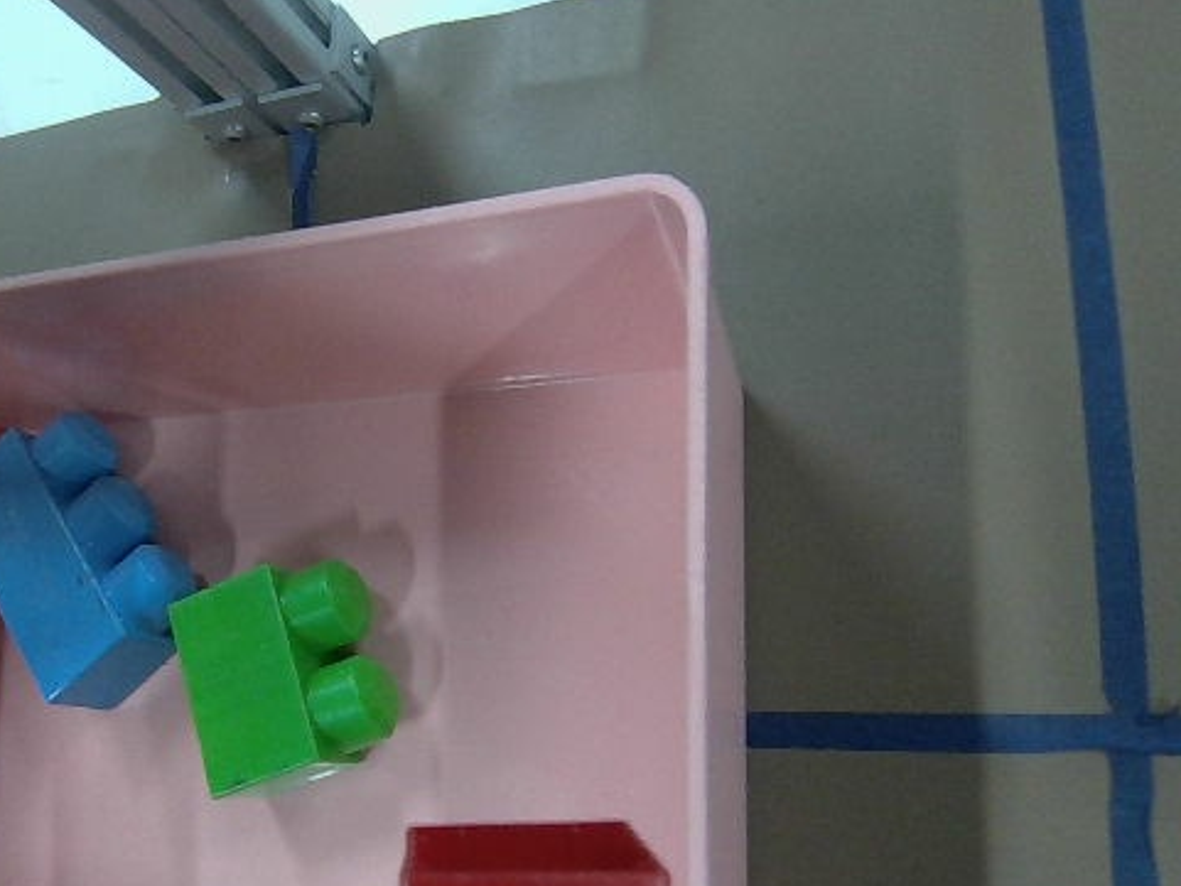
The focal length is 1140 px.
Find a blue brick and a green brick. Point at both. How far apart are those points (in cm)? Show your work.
Blue brick: pixel (57, 531), depth ≈ 38.6 cm
Green brick: pixel (293, 708), depth ≈ 33.7 cm
Gap across the image ≈ 10.1 cm
Depth gap = 38.6 - 33.7 = 4.9 cm
Distance = sqrt(gap across the image^2 + depth gap^2) = sqrt(10.1^2 + 4.9^2) = 11.2 cm
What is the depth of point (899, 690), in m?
0.305
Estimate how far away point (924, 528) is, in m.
0.309
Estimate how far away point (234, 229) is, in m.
0.420
